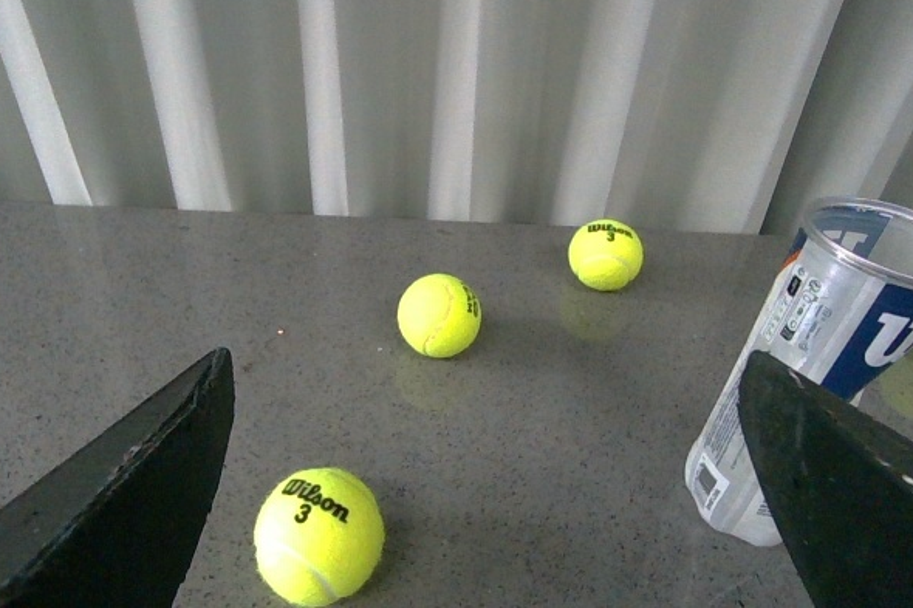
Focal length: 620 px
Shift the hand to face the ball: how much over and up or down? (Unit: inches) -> Left by 2.4 in; down by 8.3 in.
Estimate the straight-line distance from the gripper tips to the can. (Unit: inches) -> Roughly 10.6 in.
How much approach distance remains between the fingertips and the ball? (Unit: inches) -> Roughly 4.6 in.
